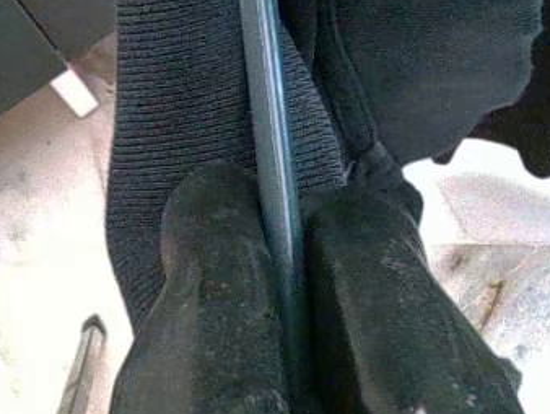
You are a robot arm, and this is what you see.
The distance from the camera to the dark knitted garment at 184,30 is 4 inches.
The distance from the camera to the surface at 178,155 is 5 inches.
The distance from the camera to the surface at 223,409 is 2 inches.
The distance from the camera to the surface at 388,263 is 3 inches.
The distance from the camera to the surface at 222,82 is 4 inches.
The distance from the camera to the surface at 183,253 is 3 inches.
